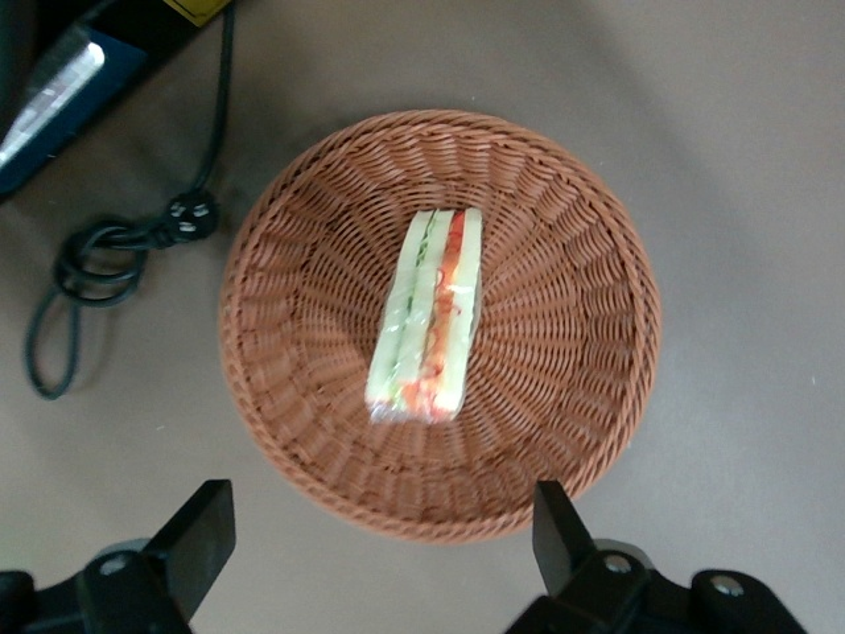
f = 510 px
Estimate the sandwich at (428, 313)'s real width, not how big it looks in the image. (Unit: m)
0.055 m
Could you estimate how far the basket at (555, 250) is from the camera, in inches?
14.3 in
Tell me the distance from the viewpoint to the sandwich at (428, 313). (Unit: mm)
294 mm
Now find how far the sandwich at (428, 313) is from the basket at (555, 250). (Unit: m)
0.124 m
